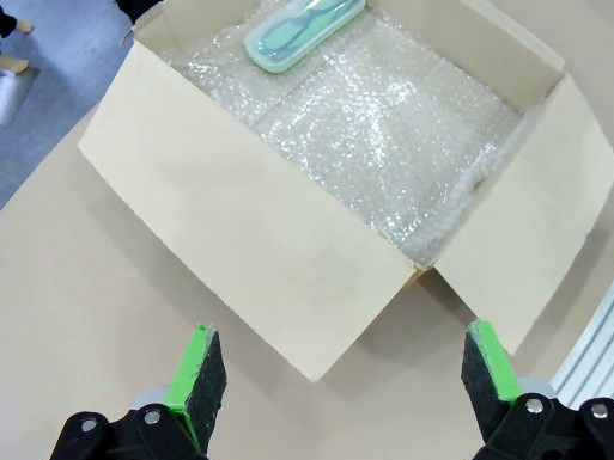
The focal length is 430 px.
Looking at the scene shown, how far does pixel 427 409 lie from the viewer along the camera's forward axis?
379mm

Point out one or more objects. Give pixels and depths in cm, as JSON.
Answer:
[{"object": "case", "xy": [304, 24], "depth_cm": 45.3}]

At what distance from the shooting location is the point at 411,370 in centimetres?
38.9

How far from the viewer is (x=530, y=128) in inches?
13.32

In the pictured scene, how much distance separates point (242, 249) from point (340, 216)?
0.280ft

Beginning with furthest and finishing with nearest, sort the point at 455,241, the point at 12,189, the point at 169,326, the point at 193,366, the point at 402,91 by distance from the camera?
the point at 12,189
the point at 402,91
the point at 169,326
the point at 455,241
the point at 193,366

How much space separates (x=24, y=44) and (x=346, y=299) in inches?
84.84

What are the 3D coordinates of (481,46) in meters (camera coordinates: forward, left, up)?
(0.412, -0.187, 0.198)

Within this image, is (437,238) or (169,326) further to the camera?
(169,326)

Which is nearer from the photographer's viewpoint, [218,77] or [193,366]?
[193,366]

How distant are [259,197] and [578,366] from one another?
0.505 meters

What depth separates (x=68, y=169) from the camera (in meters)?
0.457

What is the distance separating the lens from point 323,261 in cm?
33.0

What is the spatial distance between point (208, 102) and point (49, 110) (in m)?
1.582

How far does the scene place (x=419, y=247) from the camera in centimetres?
39.3

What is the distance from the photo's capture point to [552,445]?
0.285 feet

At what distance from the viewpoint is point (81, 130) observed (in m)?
0.470

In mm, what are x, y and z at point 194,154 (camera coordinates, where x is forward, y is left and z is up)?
(361, 97, 64)
